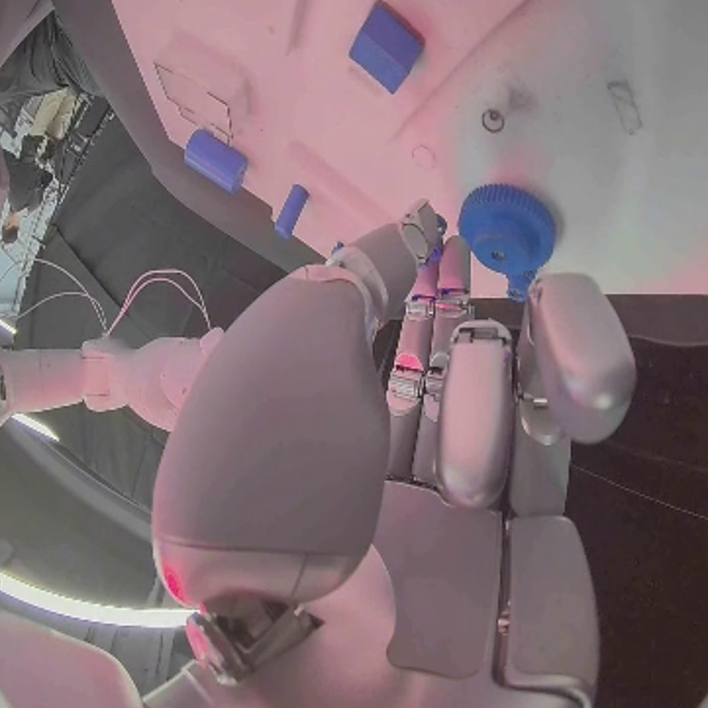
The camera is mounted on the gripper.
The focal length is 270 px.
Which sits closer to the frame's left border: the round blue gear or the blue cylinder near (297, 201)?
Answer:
the blue cylinder
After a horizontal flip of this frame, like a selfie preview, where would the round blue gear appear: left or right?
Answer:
left
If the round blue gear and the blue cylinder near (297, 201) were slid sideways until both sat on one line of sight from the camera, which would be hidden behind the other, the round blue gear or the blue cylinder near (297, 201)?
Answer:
the blue cylinder
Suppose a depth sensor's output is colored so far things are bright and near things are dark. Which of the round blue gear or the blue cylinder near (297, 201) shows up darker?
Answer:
the round blue gear
